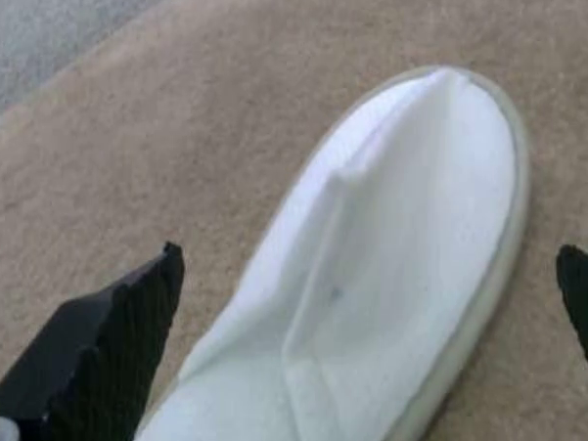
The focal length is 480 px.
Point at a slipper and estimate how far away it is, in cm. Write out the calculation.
Pixel: (412, 240)
Edges: (218, 316), (416, 440)
Apparent span = √((416 - 218)² + (440 - 316)²) = 234 px
Actual span ≈ 8.5 cm
Distance = focal length · actual span / apparent span = 480 · 8.5 / 234 = 17.4 cm
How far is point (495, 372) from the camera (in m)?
0.17
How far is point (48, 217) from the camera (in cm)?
33.0
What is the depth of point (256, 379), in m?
0.16
